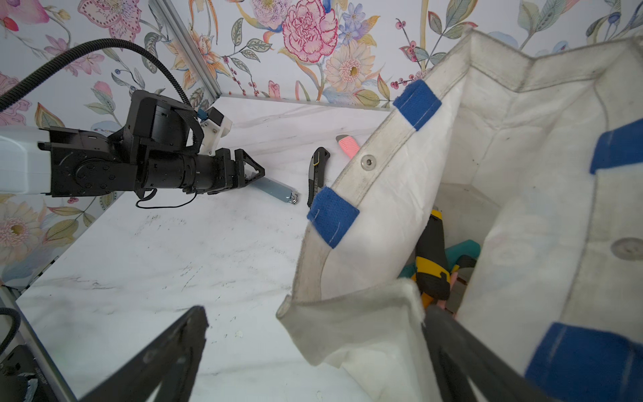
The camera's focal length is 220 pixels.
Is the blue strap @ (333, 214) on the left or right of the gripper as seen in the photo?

Confirmed: right.

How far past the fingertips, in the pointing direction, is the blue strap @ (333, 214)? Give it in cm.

9 cm.

